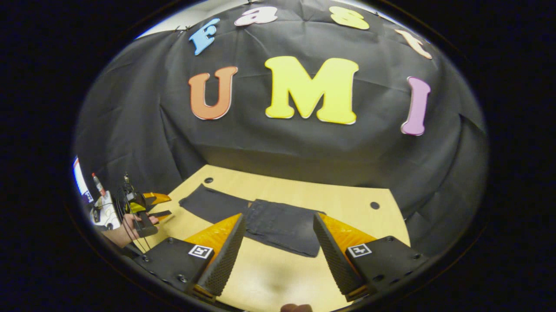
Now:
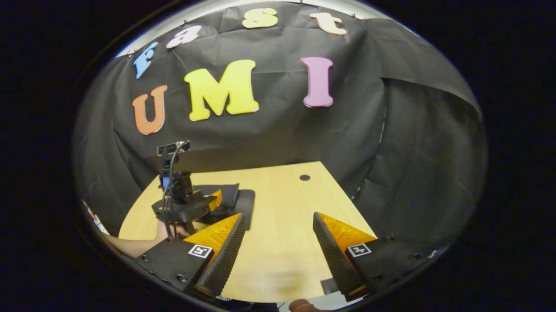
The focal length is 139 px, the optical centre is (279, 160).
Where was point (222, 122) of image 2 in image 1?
[306, 127]
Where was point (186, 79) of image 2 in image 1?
[267, 64]
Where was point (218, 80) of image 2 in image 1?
[311, 75]
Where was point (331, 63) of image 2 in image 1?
[429, 89]
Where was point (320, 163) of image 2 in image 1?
[389, 191]
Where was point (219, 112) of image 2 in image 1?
[306, 115]
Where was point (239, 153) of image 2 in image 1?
[315, 166]
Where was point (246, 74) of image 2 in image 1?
[348, 77]
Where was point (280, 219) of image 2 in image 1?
hidden
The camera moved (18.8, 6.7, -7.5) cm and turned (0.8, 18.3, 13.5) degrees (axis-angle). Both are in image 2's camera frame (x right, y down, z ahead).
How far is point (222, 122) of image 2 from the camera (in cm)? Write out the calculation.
Same point in image 1: (306, 127)
Lens distortion: too large to triangulate
Estimated depth ~ 61.9 cm
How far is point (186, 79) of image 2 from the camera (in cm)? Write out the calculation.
Same point in image 1: (267, 64)
Lens distortion: too large to triangulate
Estimated depth ~ 47.5 cm
